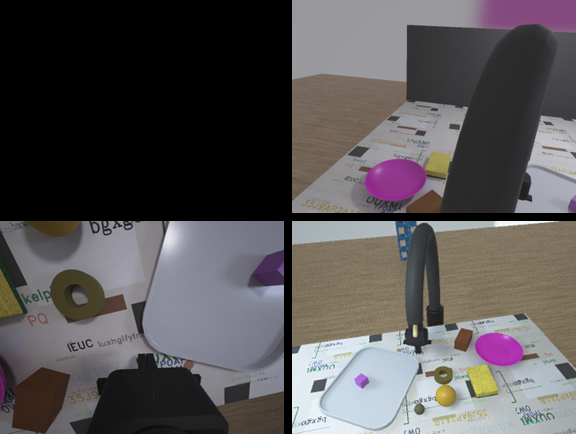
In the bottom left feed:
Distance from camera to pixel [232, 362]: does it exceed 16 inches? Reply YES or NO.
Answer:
NO
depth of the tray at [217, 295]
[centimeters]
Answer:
roughly 17.5 centimeters
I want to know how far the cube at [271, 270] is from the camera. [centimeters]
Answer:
roughly 14.4 centimeters
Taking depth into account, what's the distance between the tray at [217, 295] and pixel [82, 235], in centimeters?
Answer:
roughly 21.8 centimeters
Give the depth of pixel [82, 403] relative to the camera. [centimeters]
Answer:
roughly 22.6 centimeters
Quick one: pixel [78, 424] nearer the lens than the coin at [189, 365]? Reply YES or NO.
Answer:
NO
